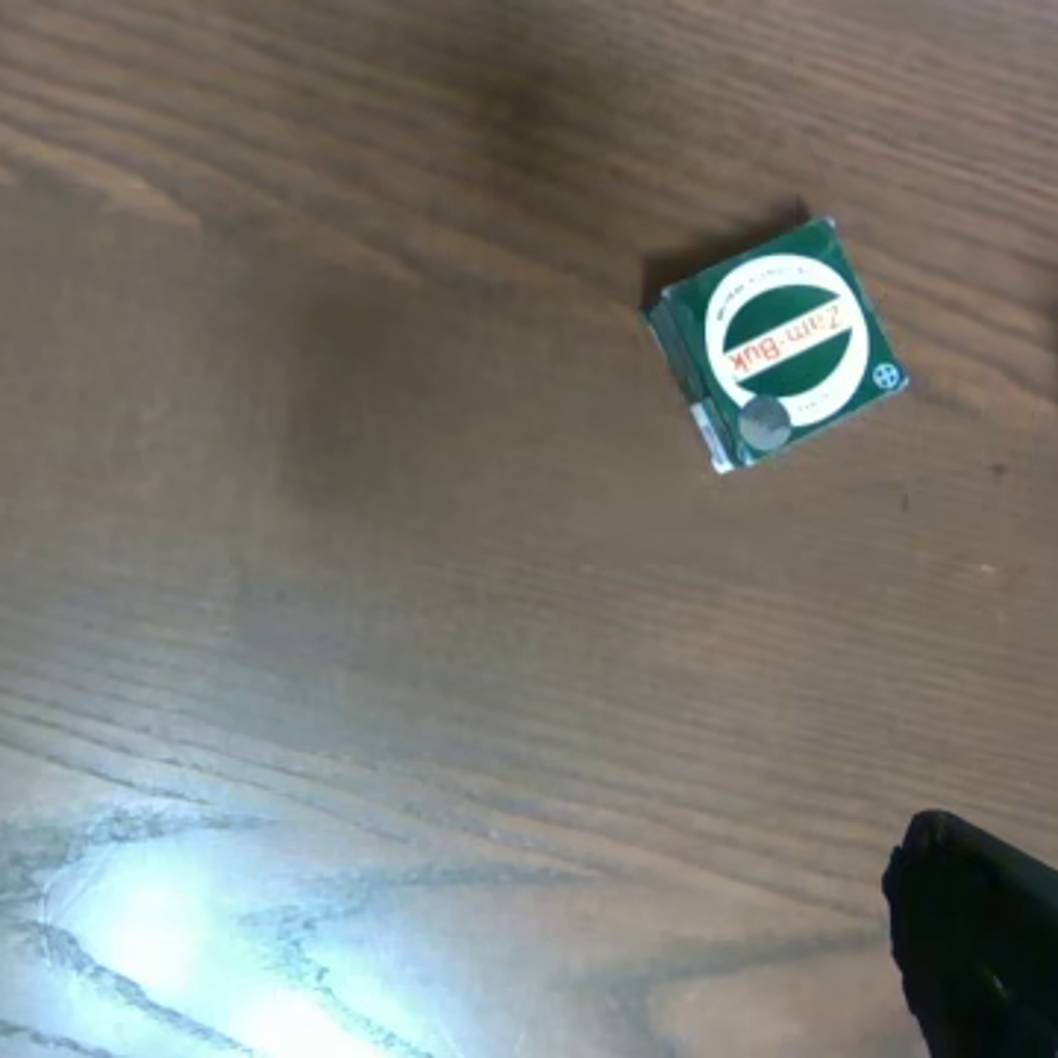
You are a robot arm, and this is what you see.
Question: Give me the width of the green packet, please. No need to be exact.
Answer: 7 cm

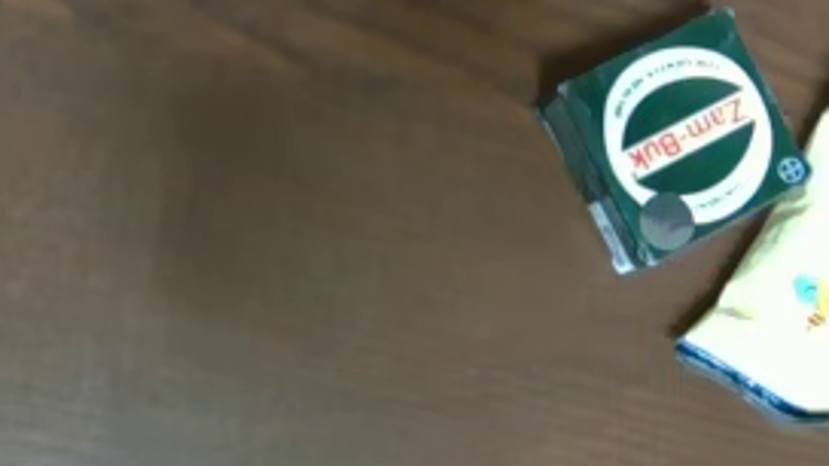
Question: Give me the width of the teal packet, please. No need to be exact.
Answer: 7 cm

